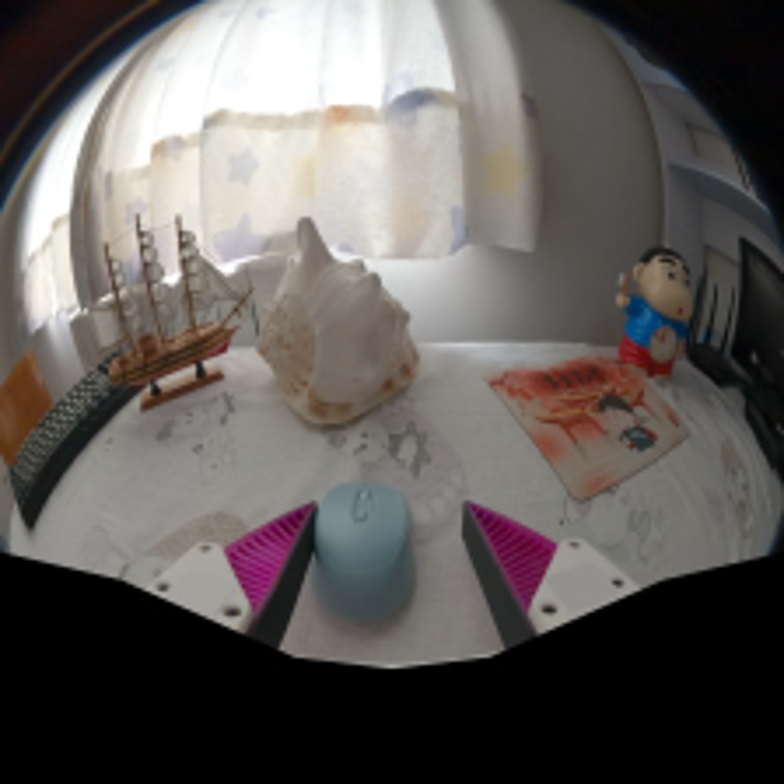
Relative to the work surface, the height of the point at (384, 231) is 14.8 cm.
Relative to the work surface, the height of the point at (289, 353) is 5.7 cm.
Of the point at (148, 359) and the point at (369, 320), the point at (369, 320) is higher.
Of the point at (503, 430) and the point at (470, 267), the point at (470, 267) is higher.
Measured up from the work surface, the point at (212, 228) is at 19.3 cm.
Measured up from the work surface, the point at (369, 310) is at 10.3 cm.
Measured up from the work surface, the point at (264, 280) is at 6.8 cm.
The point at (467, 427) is 0.0 cm above the work surface.
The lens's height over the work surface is 19.3 cm.
